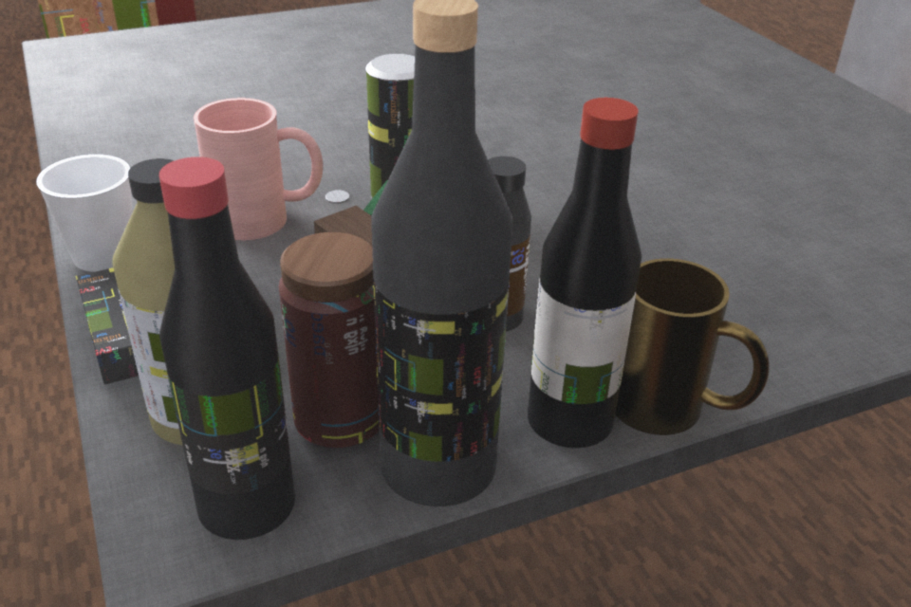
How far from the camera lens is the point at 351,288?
1.765 feet

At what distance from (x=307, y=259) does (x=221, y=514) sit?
15.8 centimetres

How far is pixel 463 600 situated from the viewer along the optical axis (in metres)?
1.527

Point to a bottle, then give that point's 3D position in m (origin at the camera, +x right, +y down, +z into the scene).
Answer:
(587, 287), at (0.078, -0.009, 0.541)

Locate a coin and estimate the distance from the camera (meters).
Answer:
(337, 196), 0.878 meters

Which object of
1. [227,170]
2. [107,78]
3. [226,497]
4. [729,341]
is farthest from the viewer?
[107,78]

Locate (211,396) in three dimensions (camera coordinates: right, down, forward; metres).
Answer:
(-0.128, 0.049, 0.482)

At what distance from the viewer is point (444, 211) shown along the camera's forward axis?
0.459 metres

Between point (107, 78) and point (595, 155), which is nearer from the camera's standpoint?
point (595, 155)

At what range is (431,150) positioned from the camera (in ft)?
1.486

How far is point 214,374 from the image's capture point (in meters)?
0.473

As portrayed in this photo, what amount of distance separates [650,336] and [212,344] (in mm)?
275

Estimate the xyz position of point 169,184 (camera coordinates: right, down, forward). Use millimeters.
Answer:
(-132, -55, 427)

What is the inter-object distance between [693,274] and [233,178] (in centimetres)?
39.2

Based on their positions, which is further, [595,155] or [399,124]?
[399,124]

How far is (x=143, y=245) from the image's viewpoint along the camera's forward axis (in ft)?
1.749

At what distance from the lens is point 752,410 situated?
2.140ft

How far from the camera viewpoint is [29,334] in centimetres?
206.7

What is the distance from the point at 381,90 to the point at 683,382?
369mm
